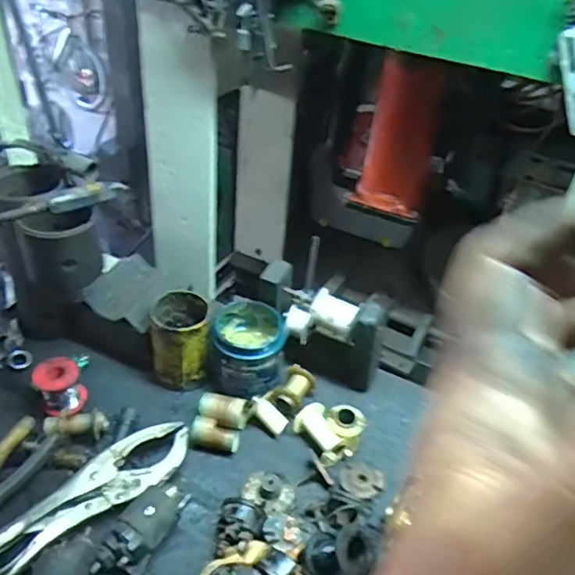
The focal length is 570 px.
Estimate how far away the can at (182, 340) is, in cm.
74.6
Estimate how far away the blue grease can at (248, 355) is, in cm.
74.1
